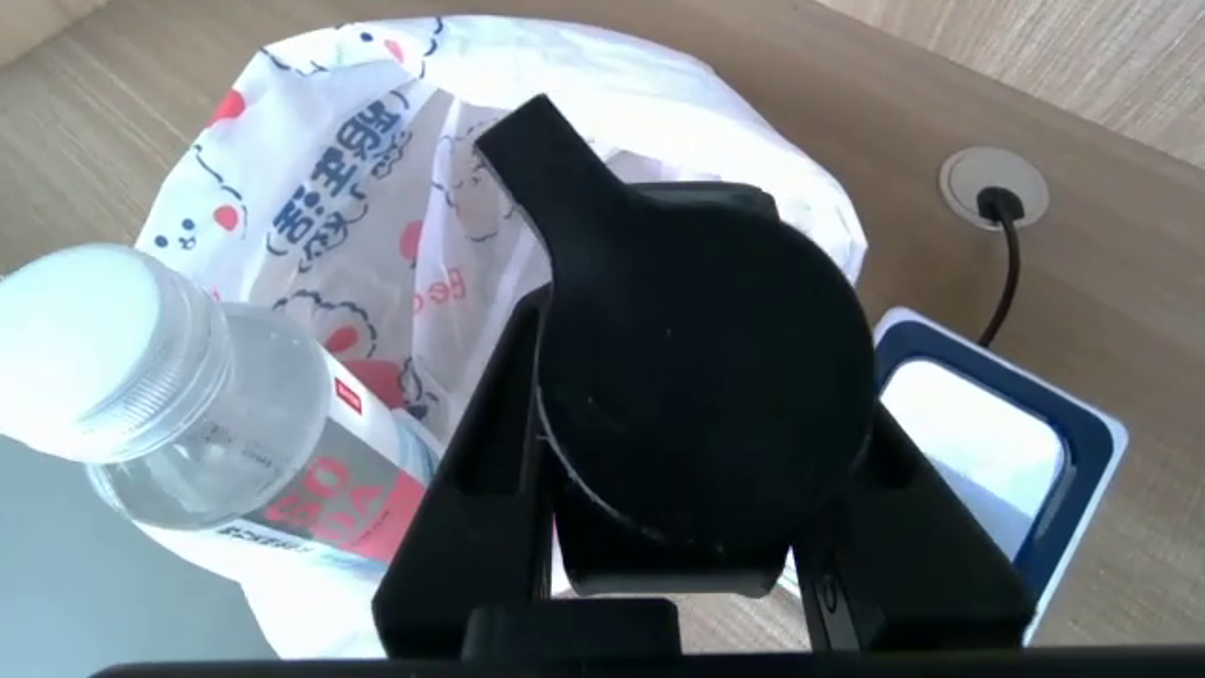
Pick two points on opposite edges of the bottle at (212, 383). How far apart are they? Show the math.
Real span ≈ 5.4 cm
Endpoints: (150, 525), (248, 305)
Span in pixels = √((248 - 150)² + (525 - 305)²) = 241 px
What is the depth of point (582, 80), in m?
0.272
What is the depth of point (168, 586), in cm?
31.1
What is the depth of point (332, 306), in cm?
32.6
